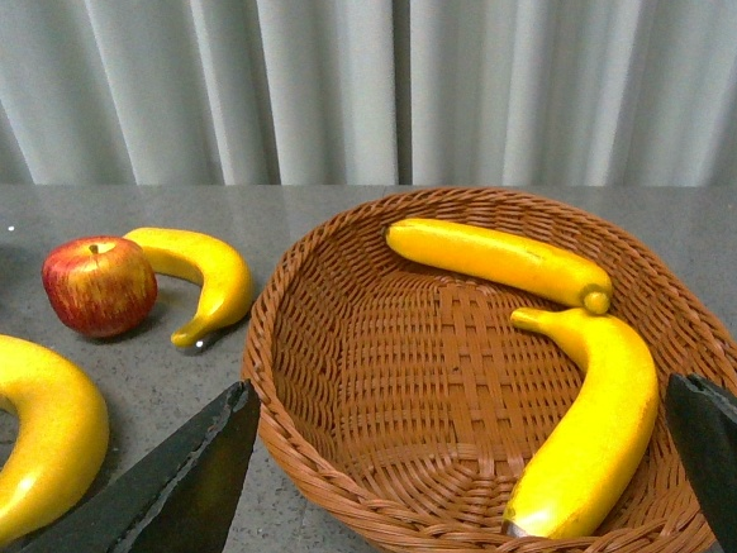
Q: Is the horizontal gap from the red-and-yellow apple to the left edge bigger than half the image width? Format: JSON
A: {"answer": "no"}
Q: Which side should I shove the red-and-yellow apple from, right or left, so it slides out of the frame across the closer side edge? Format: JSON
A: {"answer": "right"}
